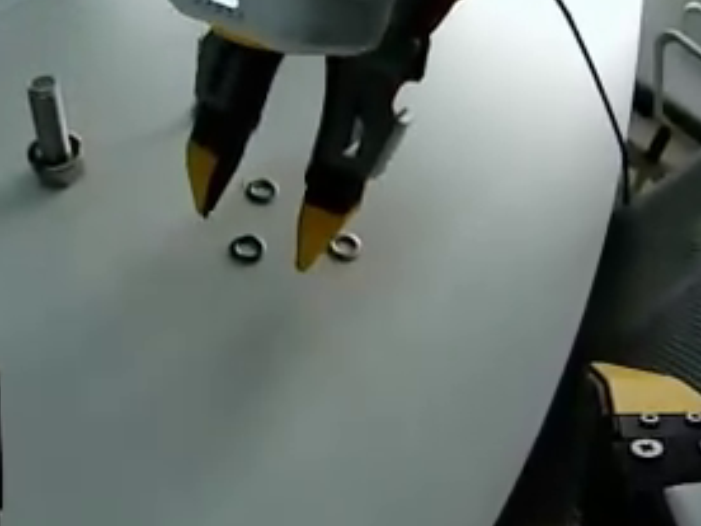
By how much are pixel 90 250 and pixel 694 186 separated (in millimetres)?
381

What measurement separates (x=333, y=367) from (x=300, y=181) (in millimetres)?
131

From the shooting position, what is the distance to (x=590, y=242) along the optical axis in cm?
35.1

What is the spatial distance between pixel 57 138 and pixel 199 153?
0.10 metres

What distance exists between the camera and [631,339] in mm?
291

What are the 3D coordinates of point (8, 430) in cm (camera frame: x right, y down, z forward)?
(-14.3, 8.2, 19.4)

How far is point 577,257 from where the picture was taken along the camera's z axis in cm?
33.8

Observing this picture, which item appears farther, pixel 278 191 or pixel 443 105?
pixel 443 105

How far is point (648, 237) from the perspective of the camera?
33.5cm

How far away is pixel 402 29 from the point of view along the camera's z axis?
18.7 centimetres

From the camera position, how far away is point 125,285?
10.18 inches

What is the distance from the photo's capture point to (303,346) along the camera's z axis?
0.854 ft

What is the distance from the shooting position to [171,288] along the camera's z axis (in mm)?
265

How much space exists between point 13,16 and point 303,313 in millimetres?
419

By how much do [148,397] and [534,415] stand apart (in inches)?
7.29

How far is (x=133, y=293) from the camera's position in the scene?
257mm

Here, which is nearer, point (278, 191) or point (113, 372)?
point (113, 372)

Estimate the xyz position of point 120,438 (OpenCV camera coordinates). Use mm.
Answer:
(-94, 80, 209)

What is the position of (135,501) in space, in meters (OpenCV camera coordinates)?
(-0.082, 0.102, 0.194)

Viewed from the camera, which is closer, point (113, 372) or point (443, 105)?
point (113, 372)

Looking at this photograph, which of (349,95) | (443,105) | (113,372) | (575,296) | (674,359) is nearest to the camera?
(349,95)

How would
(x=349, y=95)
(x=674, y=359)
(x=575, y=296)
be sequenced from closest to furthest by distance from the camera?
(x=349, y=95), (x=674, y=359), (x=575, y=296)

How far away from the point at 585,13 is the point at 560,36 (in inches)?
5.84
